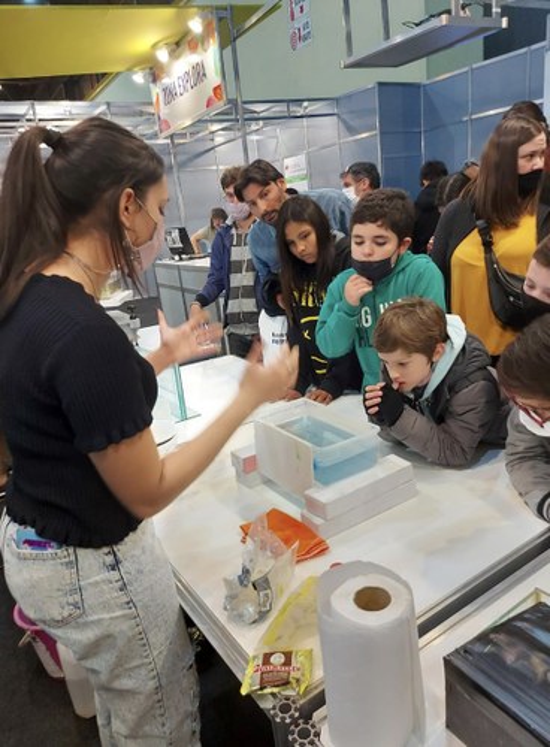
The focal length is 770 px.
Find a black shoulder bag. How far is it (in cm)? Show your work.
Pixel: (501, 284)
Opposite edges: (480, 220), (517, 329)
Apparent span = √((517 − 480)² + (329 − 220)²) = 115 px
True span ≈ 28.6 cm
Distance = focal length × true span / apparent span = 770 × 28.6 / 115 = 191.5 cm
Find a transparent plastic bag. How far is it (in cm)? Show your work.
Pixel: (259, 575)
Opposite edges: (242, 622), (274, 534)
Apparent span = √((274 − 242)² + (622 − 534)²) = 94 px
True span ≈ 15.9 cm
Distance = focal length × true span / apparent span = 770 × 15.9 / 94 = 130.2 cm
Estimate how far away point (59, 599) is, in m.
1.195
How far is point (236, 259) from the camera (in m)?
2.834
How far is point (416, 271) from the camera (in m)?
1.872
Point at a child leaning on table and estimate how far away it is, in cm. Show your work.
Pixel: (375, 278)
Opposite edges: (338, 357), (405, 193)
Apparent span = √((405 − 338)² + (357 − 193)²) = 177 px
True span ≈ 43.2 cm
Distance = focal length × true span / apparent span = 770 × 43.2 / 177 = 187.9 cm
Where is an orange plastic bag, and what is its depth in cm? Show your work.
Pixel: (293, 534)
Opposite edges: (248, 522), (328, 550)
Apparent span = √((328 − 248)² + (550 − 522)²) = 85 px
True span ≈ 15.7 cm
Distance = focal length × true span / apparent span = 770 × 15.7 / 85 = 142.2 cm
